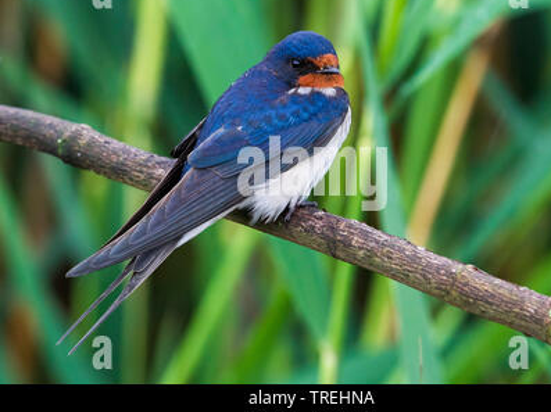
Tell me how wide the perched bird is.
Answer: 5.4 centimeters
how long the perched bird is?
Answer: 16.5 centimeters
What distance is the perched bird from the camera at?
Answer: 57.2 centimeters
